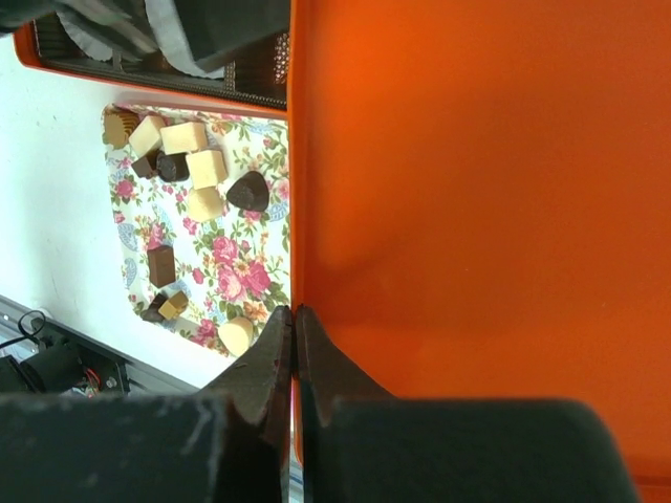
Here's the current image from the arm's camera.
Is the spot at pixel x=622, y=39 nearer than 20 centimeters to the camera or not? yes
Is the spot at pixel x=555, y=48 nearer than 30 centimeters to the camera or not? yes
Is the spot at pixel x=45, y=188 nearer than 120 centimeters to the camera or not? yes
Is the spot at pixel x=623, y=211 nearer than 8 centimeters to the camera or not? no
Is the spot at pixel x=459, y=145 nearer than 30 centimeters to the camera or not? yes
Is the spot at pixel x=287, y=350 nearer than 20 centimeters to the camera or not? yes
